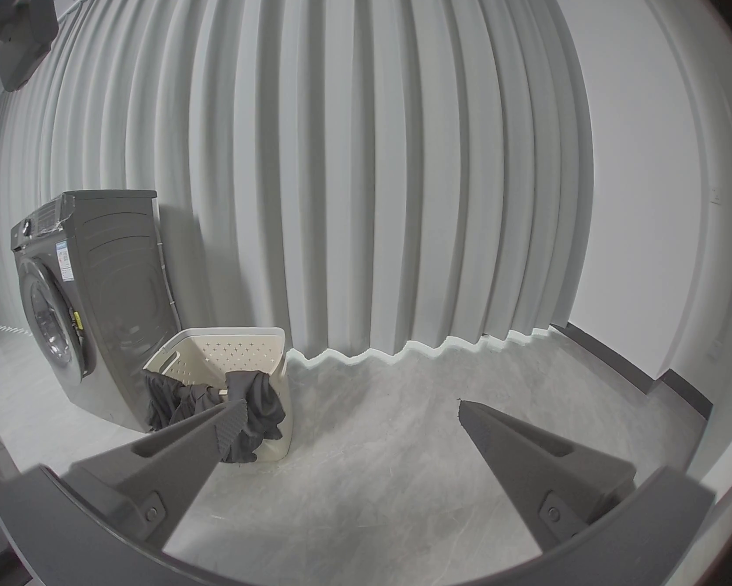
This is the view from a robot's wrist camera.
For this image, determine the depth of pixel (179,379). ~550 millimeters
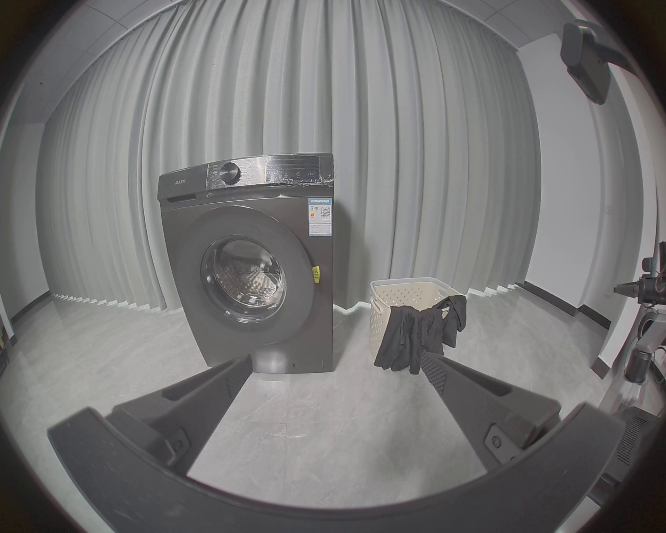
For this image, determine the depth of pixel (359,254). ~1143 millimeters
